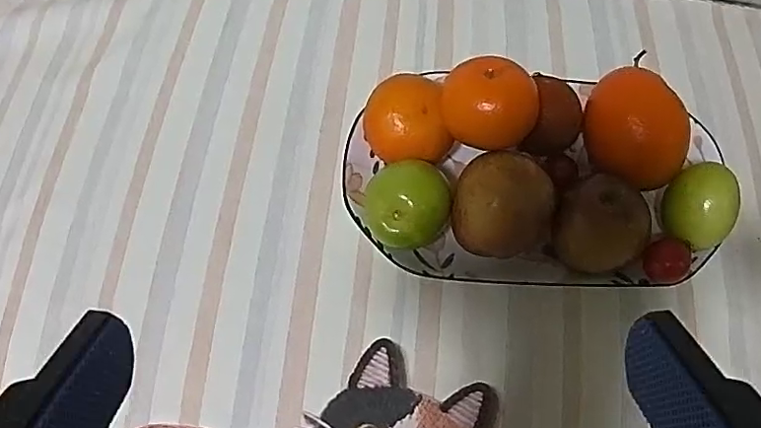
To bring the brown fruit at (506, 200) to the horizontal middle of the image, push it to the left.
The way the orange at (489, 98) must go, vertically in the frame, to land at the green apple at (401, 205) is down.
In this shot, the vertical image direction of the orange at (489, 98) with respect to the brown fruit at (506, 200) is up.
